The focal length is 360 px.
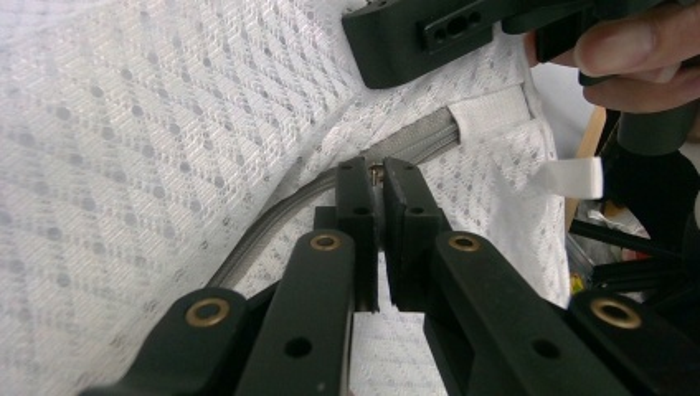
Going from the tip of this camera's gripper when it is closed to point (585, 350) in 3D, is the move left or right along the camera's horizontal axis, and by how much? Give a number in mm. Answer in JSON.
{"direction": "right", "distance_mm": 28}

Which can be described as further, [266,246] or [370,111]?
[370,111]

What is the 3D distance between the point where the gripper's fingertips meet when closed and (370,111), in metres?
0.04

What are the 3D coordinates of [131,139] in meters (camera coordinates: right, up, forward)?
(-0.063, 0.017, 0.102)

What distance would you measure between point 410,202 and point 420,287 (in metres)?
0.02

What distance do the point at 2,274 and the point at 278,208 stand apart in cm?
6.5

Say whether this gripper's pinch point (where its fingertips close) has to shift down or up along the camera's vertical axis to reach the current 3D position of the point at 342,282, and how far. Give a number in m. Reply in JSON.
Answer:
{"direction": "down", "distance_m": 0.020}

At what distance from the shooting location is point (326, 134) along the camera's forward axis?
0.13 m

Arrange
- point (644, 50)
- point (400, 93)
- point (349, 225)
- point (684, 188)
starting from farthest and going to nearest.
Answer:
point (684, 188) > point (400, 93) > point (644, 50) > point (349, 225)

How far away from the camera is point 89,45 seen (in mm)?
105

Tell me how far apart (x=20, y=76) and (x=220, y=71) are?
5.1 cm

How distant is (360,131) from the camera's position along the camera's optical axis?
5.45 inches

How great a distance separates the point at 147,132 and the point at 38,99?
27 millimetres

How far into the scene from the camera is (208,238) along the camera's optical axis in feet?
0.33

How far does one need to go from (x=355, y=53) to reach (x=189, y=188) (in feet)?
0.23

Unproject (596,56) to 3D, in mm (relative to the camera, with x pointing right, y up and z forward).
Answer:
(74, 43, 107)

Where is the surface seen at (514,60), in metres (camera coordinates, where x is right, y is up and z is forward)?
(0.068, 0.057, 0.147)

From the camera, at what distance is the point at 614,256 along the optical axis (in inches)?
58.11

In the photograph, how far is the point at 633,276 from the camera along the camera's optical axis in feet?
4.04

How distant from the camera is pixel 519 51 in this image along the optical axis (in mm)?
146

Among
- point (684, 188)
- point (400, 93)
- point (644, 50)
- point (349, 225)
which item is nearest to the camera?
point (349, 225)

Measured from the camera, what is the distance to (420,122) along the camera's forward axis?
0.14 metres

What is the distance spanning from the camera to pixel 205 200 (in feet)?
0.35

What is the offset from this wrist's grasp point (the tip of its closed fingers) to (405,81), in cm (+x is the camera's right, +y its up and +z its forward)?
(1.4, 3.4, 1.2)

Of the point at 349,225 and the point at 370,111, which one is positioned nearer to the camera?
the point at 349,225

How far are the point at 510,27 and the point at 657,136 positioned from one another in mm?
95
